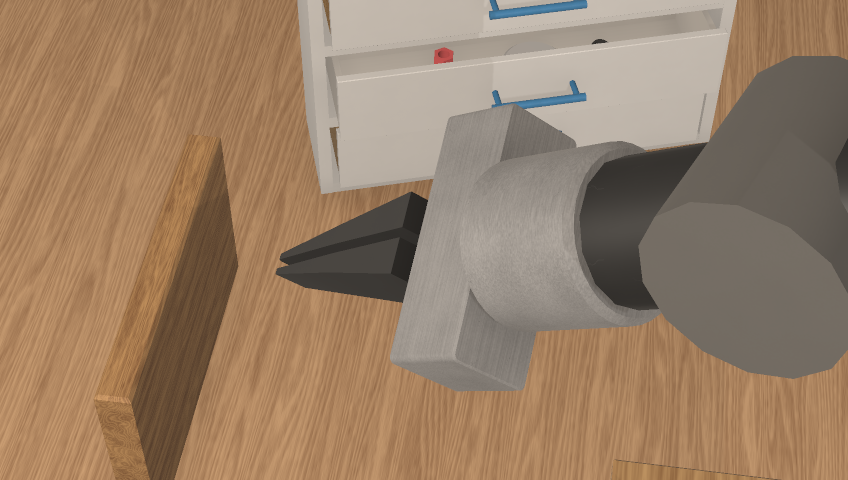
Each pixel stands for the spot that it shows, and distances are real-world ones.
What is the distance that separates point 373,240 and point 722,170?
0.683 feet

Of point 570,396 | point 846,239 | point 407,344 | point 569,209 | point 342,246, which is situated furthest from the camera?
point 570,396

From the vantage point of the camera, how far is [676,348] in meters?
1.938

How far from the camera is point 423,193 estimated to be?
212.0cm

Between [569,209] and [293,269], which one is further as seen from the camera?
[293,269]

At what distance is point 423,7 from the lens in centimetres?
188.9

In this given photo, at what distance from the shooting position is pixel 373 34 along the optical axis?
6.255ft

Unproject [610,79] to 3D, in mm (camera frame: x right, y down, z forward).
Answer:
(245, -211, 1992)

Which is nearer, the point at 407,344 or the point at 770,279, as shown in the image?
the point at 770,279

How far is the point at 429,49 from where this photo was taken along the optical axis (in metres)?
2.103

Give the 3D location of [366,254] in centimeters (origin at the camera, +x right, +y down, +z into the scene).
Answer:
(-2.4, 0.6, 63.6)

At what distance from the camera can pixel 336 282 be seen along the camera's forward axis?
0.676 meters

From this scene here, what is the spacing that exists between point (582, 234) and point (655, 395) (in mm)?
1386

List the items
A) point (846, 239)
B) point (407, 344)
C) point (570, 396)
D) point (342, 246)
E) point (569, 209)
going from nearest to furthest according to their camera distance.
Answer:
point (846, 239)
point (569, 209)
point (407, 344)
point (342, 246)
point (570, 396)

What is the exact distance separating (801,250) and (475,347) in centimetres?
16.2

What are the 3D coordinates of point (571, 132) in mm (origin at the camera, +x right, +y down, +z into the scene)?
(205, -149, 2105)

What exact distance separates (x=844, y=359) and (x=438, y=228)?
1429 mm

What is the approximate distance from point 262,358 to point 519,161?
1.382 meters

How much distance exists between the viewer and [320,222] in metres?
2.083

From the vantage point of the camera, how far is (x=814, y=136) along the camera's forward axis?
476 millimetres

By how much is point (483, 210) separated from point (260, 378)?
1369 millimetres

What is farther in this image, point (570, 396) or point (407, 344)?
point (570, 396)

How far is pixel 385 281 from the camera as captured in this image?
0.634 m
